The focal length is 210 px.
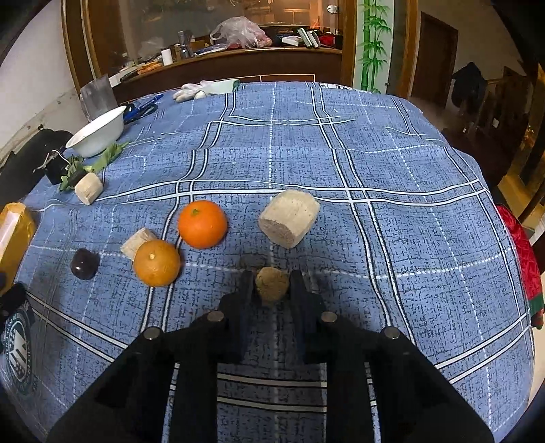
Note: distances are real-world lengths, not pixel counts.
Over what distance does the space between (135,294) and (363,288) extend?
0.159 meters

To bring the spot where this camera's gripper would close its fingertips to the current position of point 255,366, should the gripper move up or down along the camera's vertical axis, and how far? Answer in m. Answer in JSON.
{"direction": "down", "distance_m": 0.041}

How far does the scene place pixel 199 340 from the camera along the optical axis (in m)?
0.063

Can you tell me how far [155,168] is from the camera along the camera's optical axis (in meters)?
0.217

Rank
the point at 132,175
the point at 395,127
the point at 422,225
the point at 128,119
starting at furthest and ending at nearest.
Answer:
the point at 128,119
the point at 395,127
the point at 132,175
the point at 422,225

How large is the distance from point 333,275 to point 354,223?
49mm

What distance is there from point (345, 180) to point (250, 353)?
0.539 ft

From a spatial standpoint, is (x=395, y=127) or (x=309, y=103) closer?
(x=395, y=127)

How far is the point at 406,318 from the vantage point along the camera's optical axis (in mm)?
102

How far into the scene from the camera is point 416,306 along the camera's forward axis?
0.348ft

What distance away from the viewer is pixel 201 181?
0.194 meters

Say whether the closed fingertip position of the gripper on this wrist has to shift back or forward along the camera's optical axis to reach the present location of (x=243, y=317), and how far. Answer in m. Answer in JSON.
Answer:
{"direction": "back", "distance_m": 0.047}

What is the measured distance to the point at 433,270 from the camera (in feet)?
0.393

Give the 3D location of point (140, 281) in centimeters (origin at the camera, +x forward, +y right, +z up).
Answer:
(13.1, -9.6, -4.2)

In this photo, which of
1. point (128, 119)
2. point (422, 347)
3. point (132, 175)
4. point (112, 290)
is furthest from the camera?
point (128, 119)

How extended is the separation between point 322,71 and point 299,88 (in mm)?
427

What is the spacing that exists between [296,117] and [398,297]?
0.876 ft

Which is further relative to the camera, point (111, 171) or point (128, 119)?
point (128, 119)

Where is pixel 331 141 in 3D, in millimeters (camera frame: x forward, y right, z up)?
(230, 75, 100)

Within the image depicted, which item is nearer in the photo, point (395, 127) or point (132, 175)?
point (132, 175)

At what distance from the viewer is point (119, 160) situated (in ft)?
0.792

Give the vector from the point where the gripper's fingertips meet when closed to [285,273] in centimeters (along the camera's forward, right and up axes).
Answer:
(-0.7, 0.8, 0.7)

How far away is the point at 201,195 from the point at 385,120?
29.0cm

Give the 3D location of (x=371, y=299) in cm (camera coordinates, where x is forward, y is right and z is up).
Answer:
(11.4, 6.3, -4.6)

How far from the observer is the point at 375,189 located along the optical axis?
176mm

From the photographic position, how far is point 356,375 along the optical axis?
0.155 feet

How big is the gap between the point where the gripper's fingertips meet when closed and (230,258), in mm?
34
